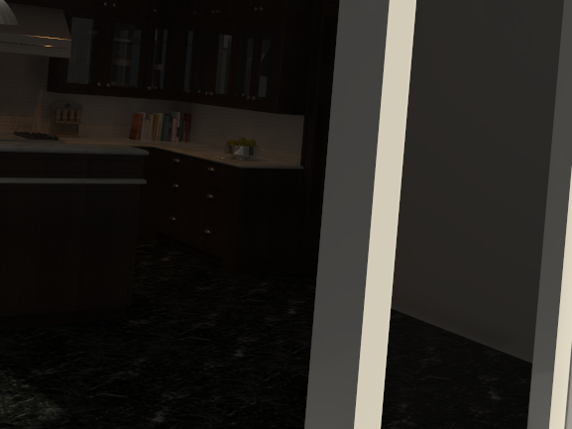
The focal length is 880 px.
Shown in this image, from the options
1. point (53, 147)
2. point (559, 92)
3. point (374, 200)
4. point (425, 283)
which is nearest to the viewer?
point (374, 200)

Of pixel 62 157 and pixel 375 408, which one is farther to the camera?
pixel 62 157

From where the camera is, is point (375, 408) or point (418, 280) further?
point (418, 280)

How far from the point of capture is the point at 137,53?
861cm

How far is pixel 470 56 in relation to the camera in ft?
19.1

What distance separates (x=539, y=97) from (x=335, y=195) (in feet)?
12.9

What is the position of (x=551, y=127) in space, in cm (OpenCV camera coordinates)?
(162, -53, 527)

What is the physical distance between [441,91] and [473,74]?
1.05 ft

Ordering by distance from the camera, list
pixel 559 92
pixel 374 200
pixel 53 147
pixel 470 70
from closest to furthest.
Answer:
pixel 374 200, pixel 559 92, pixel 53 147, pixel 470 70

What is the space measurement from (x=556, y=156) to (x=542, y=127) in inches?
133

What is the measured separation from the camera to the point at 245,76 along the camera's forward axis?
25.3 feet

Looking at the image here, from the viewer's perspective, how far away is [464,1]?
19.2ft

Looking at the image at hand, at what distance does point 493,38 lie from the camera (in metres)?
5.64

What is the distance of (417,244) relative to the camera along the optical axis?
632 centimetres

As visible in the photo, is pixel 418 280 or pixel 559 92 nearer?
pixel 559 92

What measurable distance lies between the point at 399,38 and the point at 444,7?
461 cm

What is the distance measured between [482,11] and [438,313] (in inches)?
82.5

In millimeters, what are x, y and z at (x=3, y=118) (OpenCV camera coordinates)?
(-2672, -911, 8307)

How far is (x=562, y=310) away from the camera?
2.14m

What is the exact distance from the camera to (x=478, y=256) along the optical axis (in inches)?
229

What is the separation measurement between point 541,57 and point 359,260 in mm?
4039

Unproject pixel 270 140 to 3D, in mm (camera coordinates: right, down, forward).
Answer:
(-144, -673, 7923)

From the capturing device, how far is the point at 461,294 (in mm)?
5963
